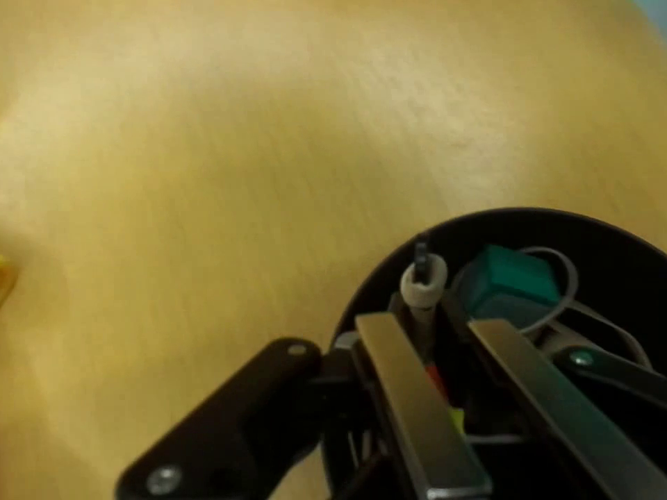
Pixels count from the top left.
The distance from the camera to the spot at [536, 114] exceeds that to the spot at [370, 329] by 18 cm.
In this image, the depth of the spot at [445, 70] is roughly 32 cm.
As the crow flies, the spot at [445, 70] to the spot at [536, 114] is 6 cm.
